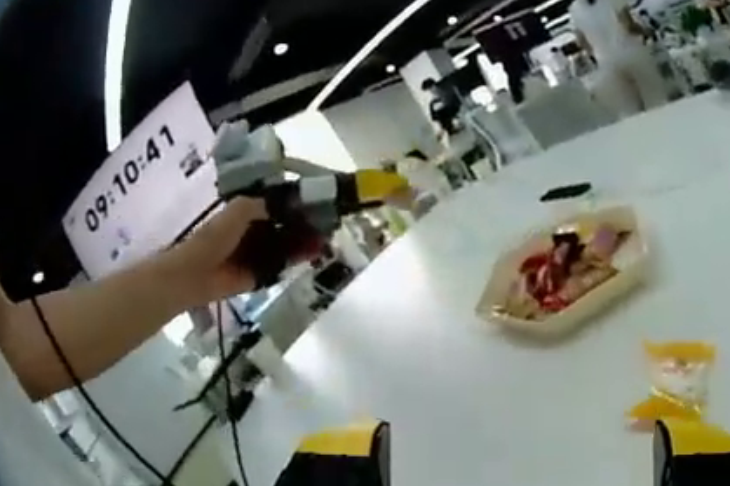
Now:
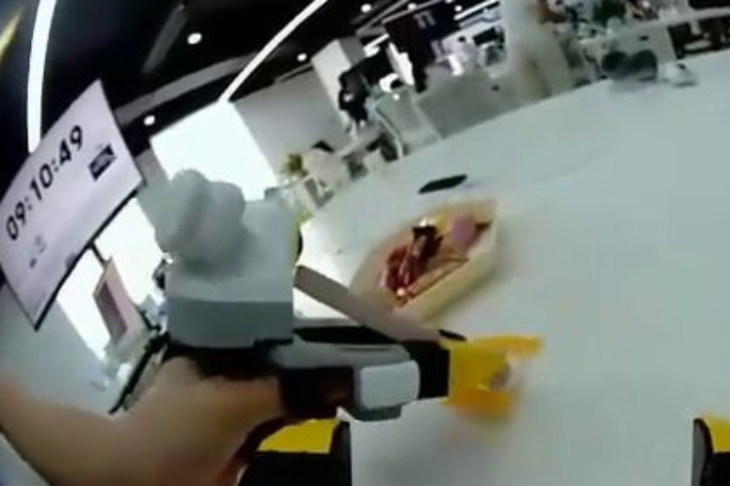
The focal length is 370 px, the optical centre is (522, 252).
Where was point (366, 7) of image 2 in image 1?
[452, 19]
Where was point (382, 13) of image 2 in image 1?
[468, 24]
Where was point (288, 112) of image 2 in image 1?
[379, 121]
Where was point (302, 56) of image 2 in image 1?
[390, 67]
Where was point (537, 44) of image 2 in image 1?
[629, 54]
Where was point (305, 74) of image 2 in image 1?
[394, 85]
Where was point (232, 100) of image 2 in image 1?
[321, 108]
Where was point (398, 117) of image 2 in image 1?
[495, 127]
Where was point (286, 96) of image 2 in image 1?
[376, 106]
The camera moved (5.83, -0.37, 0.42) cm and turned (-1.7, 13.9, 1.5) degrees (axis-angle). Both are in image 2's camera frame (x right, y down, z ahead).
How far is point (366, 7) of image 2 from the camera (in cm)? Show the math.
Same point in image 1: (452, 19)
Lens distortion: too large to triangulate
Depth: about 433.0 cm
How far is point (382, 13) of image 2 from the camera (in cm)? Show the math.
Same point in image 1: (468, 24)
Lens distortion: too large to triangulate
Depth: about 464.1 cm
